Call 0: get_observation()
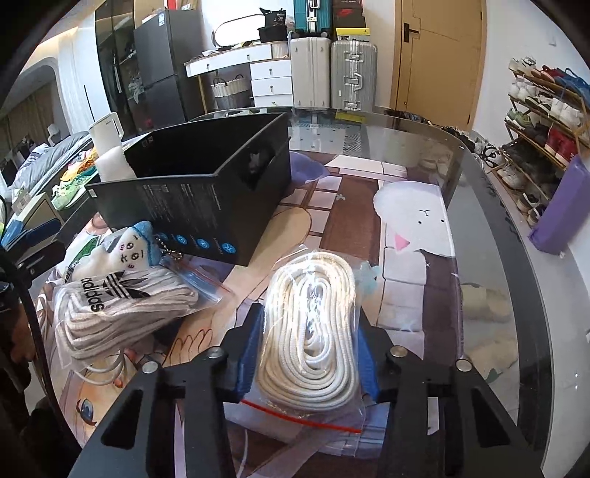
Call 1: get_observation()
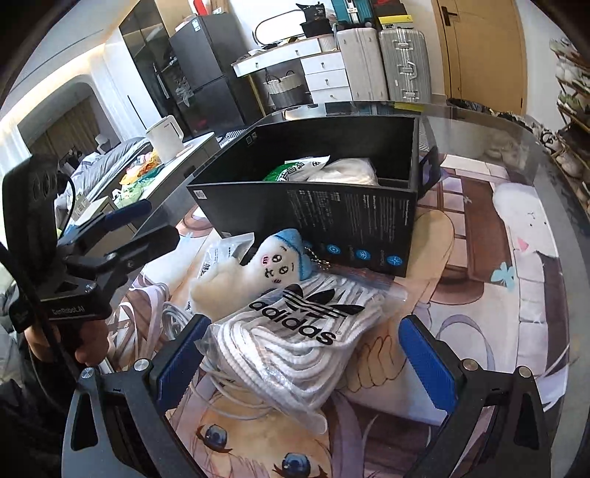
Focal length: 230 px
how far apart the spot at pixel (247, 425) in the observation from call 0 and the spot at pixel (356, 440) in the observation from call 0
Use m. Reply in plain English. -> The straight-line distance between the spot at pixel (247, 425) in the observation from call 0 and the spot at pixel (356, 440) in the observation from call 0 is 0.057 m.
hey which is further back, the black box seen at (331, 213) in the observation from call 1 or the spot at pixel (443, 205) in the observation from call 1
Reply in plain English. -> Of the black box seen at (331, 213) in the observation from call 1 and the spot at pixel (443, 205) in the observation from call 1, the one sitting further away is the spot at pixel (443, 205) in the observation from call 1.
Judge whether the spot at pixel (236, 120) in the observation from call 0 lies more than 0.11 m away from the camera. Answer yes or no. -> Yes
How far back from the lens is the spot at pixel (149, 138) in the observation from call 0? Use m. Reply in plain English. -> The camera is separated from the spot at pixel (149, 138) in the observation from call 0 by 0.197 m.
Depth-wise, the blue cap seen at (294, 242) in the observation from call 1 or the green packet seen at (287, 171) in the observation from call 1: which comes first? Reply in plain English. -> Comparing the blue cap seen at (294, 242) in the observation from call 1 and the green packet seen at (287, 171) in the observation from call 1, the smaller distance from the camera belongs to the blue cap.
